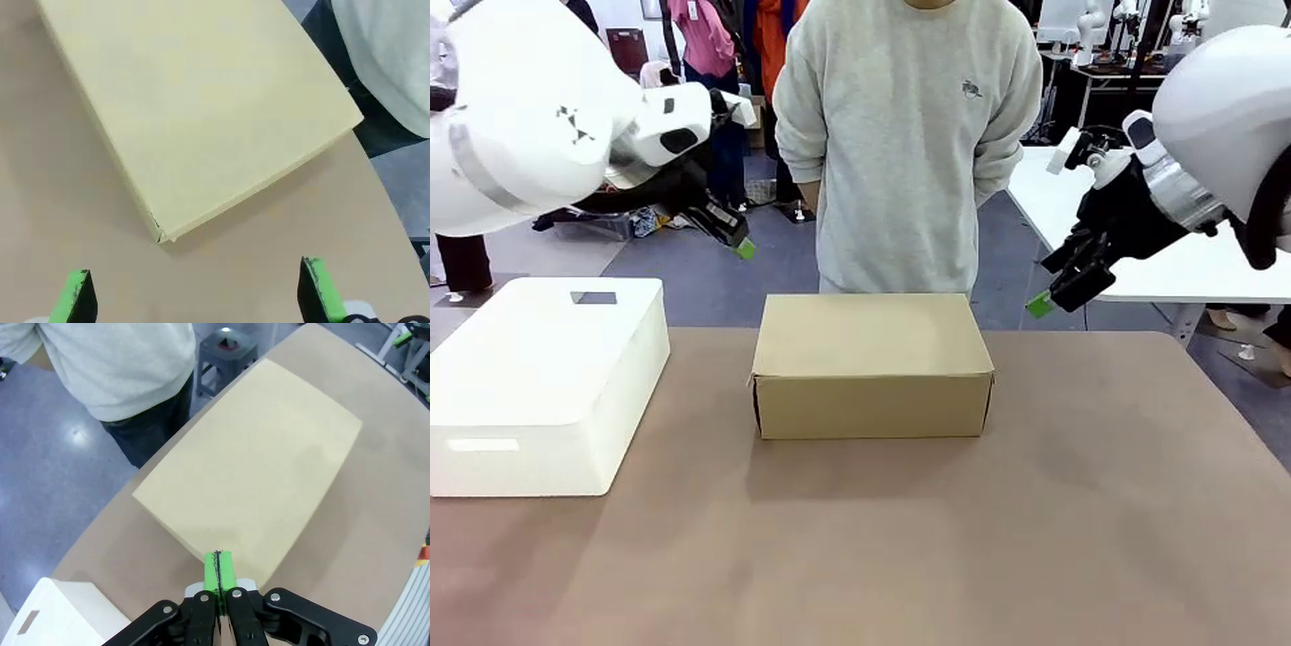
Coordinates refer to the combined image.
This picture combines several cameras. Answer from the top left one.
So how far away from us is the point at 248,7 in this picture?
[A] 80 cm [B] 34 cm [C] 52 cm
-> B
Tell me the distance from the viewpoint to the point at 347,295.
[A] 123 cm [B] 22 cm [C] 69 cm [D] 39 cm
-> D
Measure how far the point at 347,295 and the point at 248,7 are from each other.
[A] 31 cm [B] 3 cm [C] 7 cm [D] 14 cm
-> A
